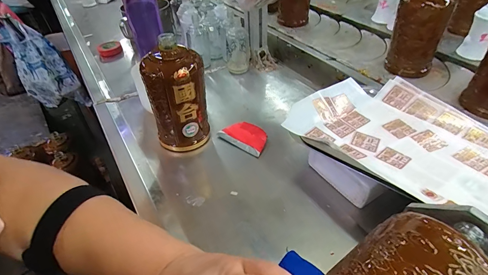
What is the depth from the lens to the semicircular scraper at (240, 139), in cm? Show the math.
Edges: (217, 132), (260, 155)
Actual size parallel to the image plane: about 8.7 cm
Size in pixels = sqrt((260 - 217)^2 + (155 - 132)^2) = 49 px
Focal length: about 290 px
Distance from the camera = focal length * actual size / size in pixels = 290 * 8.7 / 49 = 51.5 cm
